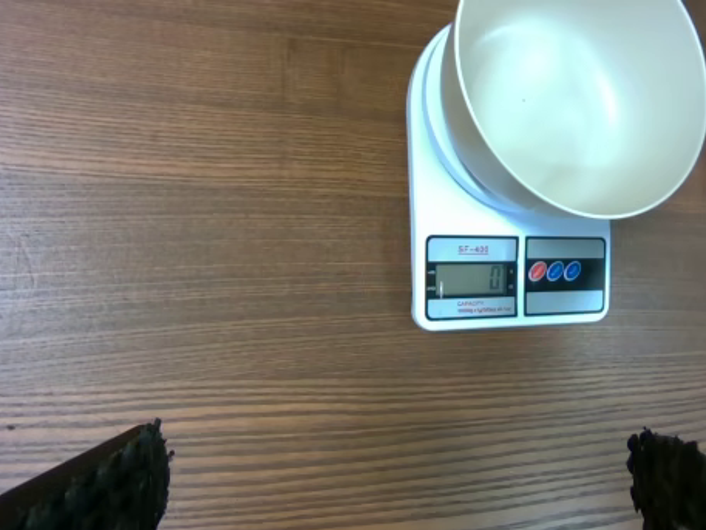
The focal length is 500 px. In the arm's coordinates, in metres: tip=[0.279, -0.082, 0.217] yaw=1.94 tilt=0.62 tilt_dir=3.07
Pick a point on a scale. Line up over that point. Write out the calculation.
Scale: pixel (509, 261)
Going straight down, the gripper lands at: (301, 366)
Gap right in the picture ≈ 0.135 m
Gap up in the picture ≈ 0.070 m
Picture right, in the arm's axes = (cos(yaw), sin(yaw)) = (cos(1.94), sin(1.94)) = (-0.361, 0.933)
Picture up, in the arm's axes = (-sin(yaw), cos(yaw)) = (-0.933, -0.361)
Move = gap right * picture right + gap up * picture up = 0.135 * (-0.361, 0.933) + 0.070 * (-0.933, -0.361) = (-0.114, 0.101) m
Target = tip + move = (0.279, -0.082) + (-0.114, 0.101) = (0.165, 0.019) m
Distance to move = sqrt((-0.114)^2 + 0.101^2) = 0.152 m
Lined up to begin with (within 0.02 m)? 0.152 >= 0.02, so no
